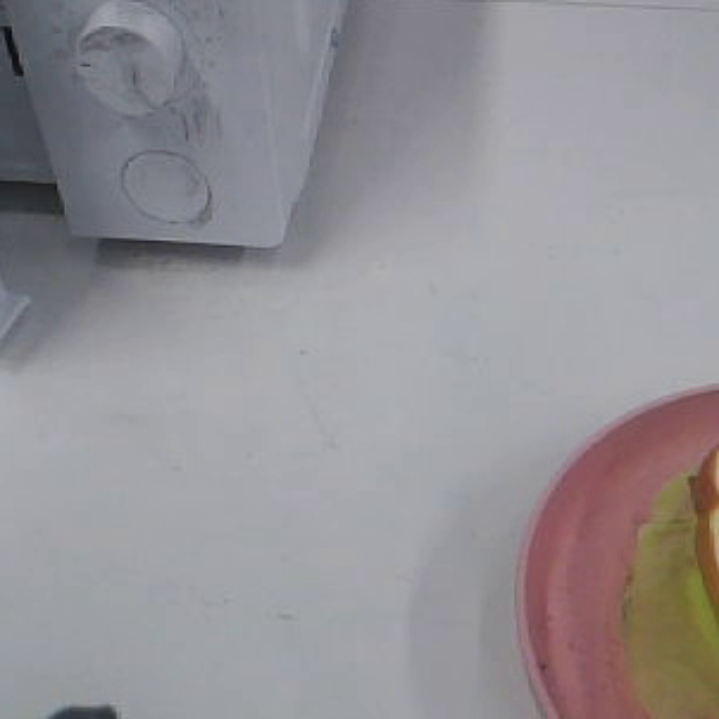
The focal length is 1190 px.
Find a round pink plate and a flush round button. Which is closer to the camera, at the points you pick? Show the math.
Round pink plate: at (574, 565), depth ≈ 42.1 cm
Flush round button: at (167, 184), depth ≈ 49.3 cm
Compare the depths: 42.1 < 49.3
Closer to the camera: round pink plate
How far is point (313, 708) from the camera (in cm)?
39.5
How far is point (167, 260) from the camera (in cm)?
53.5
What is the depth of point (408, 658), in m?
0.407
